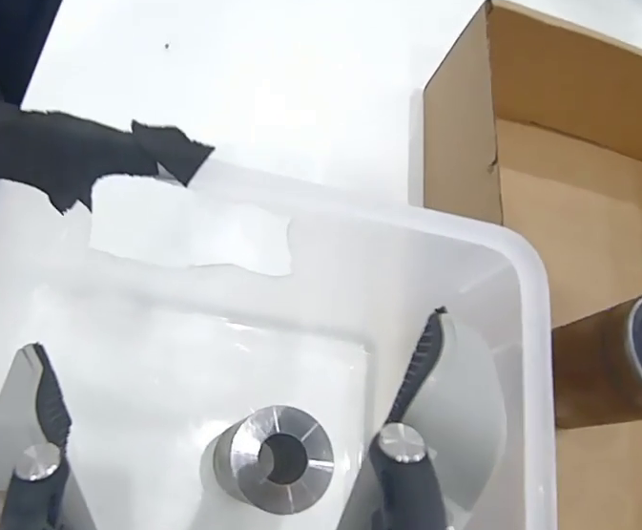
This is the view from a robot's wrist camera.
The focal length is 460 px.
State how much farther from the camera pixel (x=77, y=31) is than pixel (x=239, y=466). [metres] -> 0.118
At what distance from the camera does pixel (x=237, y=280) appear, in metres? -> 0.205
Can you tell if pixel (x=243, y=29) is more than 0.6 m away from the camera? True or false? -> false
